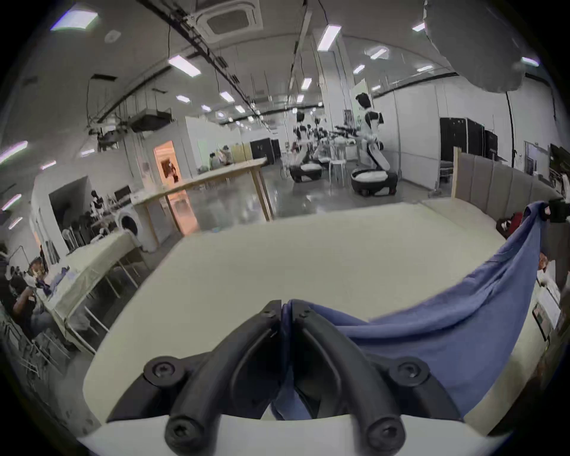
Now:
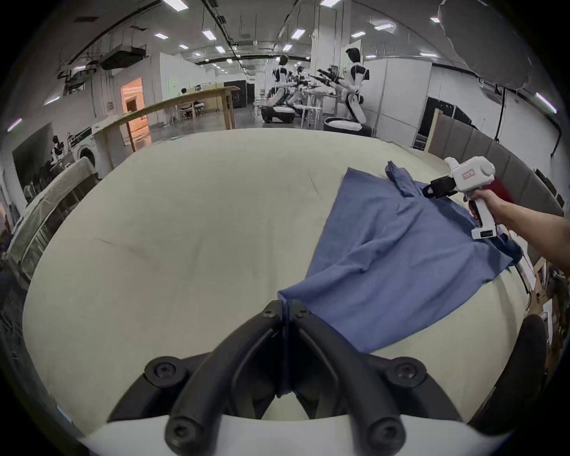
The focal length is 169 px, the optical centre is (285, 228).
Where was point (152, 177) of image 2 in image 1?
[209, 292]
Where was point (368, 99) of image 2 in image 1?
[387, 139]
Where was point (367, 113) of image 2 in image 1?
[389, 156]
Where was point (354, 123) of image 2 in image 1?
[379, 172]
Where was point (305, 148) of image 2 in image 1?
[340, 252]
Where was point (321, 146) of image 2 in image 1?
[354, 244]
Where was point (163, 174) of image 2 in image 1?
[218, 291]
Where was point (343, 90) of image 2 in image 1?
[362, 141]
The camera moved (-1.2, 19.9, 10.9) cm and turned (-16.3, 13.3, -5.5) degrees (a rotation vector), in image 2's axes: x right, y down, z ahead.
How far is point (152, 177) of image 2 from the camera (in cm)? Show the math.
Same point in image 1: (209, 292)
Lens distortion: too large to triangulate
Depth ≈ 38.7 cm
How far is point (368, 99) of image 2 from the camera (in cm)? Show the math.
Same point in image 1: (387, 139)
Lens distortion: too large to triangulate
Depth ≈ 253.2 cm
